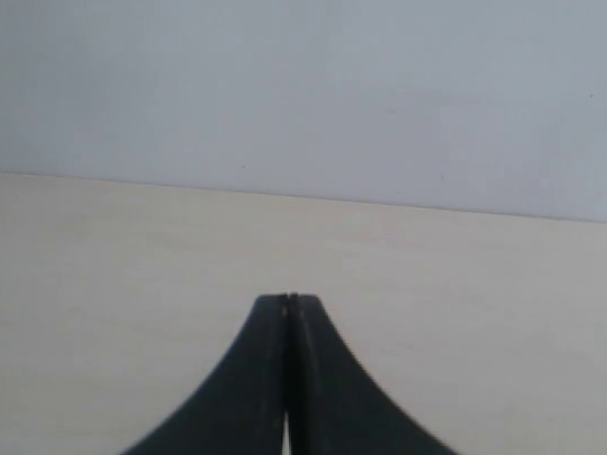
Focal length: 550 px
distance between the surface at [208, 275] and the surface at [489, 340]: 10.2 inches.
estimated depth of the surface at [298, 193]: 28.9 inches.
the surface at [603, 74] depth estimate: 25.9 inches.
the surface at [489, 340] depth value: 19.0 inches.
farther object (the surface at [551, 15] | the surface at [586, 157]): The surface at [586, 157].
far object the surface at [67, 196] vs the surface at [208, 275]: The surface at [67, 196].
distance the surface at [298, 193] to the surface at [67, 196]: 11.3 inches.
